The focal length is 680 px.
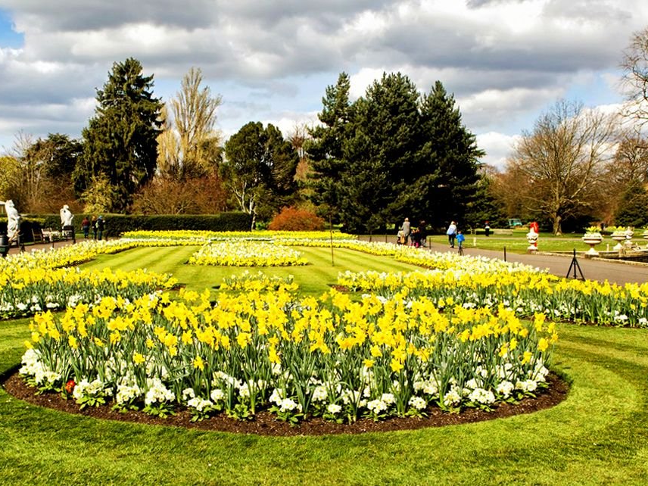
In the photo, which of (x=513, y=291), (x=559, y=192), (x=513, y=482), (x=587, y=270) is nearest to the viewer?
(x=513, y=482)

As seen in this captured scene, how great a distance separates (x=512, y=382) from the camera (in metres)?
5.38

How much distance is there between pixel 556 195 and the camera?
48.0m

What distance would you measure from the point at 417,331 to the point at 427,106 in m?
42.7

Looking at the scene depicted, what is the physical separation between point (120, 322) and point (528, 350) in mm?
3253

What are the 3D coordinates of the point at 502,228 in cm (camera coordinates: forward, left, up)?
(6190, -1585, 126)

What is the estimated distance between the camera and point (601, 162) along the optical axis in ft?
165

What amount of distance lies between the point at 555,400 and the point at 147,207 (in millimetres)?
45251

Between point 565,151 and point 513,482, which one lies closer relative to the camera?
point 513,482

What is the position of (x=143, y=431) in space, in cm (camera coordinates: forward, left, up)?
(446, 121, -126)

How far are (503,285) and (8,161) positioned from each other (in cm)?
5563

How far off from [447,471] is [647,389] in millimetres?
2741

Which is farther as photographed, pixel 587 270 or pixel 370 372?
pixel 587 270

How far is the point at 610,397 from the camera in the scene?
5.58 metres

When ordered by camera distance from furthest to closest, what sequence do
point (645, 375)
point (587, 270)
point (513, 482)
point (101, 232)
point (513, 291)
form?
point (101, 232) > point (587, 270) > point (513, 291) > point (645, 375) > point (513, 482)

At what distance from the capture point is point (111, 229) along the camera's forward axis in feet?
142

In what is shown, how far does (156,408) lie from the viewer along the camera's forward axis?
4.81 metres

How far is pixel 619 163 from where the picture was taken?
48.1 metres

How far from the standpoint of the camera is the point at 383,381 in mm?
4886

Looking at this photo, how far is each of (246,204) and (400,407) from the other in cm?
5285

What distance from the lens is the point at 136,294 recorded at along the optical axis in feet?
31.3

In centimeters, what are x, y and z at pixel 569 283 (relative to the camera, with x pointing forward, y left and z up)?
(1015, -356, -59)

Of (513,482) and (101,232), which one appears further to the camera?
(101,232)
